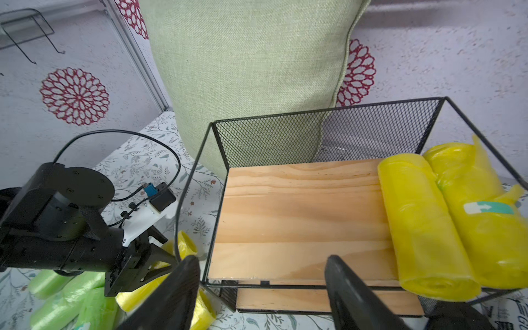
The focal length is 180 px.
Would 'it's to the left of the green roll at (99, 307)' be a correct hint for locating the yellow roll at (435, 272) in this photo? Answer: no
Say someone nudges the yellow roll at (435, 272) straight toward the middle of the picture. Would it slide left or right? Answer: left
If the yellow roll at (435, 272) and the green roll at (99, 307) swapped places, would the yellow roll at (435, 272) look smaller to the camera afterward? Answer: yes
